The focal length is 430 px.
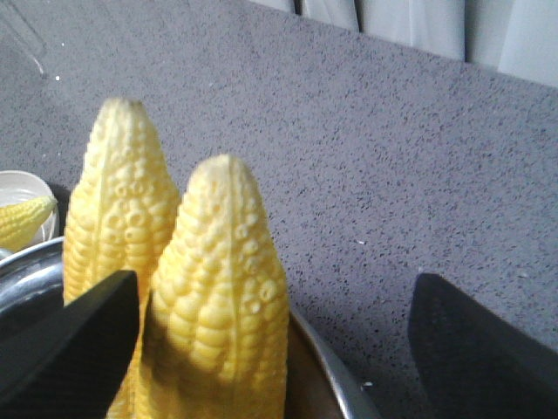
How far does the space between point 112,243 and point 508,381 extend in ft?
0.358

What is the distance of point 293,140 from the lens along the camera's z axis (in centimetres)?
38.5

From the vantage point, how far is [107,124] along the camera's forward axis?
0.429ft

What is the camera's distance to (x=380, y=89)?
391 mm

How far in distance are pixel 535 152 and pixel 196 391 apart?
11.74 inches

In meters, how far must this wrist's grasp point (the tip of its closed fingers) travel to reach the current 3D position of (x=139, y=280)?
0.048

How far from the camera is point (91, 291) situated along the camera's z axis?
0.329 ft

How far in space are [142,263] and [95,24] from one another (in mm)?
607

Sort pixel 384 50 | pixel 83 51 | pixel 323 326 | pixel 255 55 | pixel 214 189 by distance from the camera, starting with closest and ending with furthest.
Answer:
pixel 214 189
pixel 323 326
pixel 384 50
pixel 255 55
pixel 83 51

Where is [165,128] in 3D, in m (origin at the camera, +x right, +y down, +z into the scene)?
(-0.116, -0.070, 0.445)

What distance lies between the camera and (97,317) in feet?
0.300

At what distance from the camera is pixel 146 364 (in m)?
0.120

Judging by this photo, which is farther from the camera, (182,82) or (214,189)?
(182,82)

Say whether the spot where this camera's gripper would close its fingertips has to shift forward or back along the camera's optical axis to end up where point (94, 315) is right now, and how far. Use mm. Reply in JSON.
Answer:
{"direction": "back", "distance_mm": 30}

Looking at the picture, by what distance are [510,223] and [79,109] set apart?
46.4cm

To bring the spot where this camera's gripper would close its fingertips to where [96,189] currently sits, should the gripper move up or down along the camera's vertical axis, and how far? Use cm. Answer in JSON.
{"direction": "up", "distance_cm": 3.2}

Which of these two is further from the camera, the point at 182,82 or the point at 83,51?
the point at 83,51

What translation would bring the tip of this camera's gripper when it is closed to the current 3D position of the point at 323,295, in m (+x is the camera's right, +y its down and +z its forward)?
(0.031, 0.038, 0.173)

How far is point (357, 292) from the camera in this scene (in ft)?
0.944

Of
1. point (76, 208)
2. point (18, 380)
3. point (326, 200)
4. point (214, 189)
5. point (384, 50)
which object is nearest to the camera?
point (18, 380)

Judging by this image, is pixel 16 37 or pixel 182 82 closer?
pixel 182 82

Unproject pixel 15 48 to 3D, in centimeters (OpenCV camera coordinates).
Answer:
(-40.1, -22.7, 66.3)

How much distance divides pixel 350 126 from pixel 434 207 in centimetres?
10.8

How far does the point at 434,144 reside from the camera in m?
0.340

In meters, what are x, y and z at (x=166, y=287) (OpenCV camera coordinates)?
(-0.028, 0.023, 0.108)

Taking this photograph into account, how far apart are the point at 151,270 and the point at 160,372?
0.113 feet

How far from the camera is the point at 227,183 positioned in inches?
4.00
